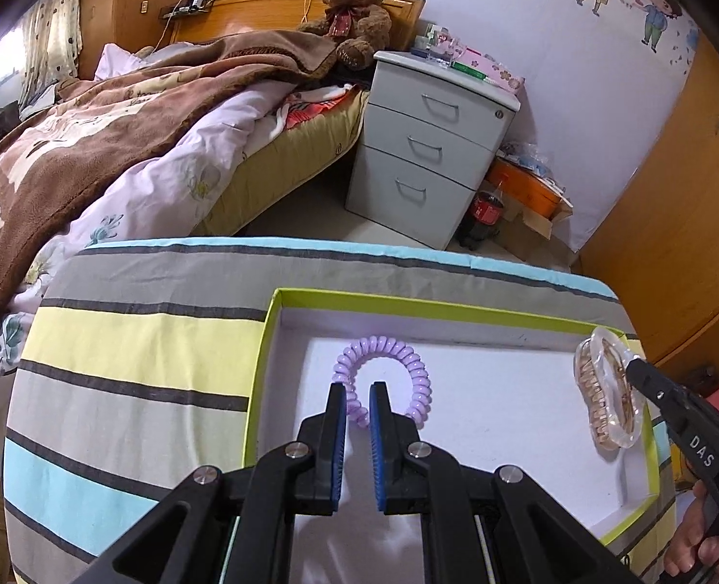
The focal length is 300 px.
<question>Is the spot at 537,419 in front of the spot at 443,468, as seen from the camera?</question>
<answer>no</answer>
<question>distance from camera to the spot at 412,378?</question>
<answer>152 mm</answer>
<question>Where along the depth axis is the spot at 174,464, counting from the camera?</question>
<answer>102 mm</answer>
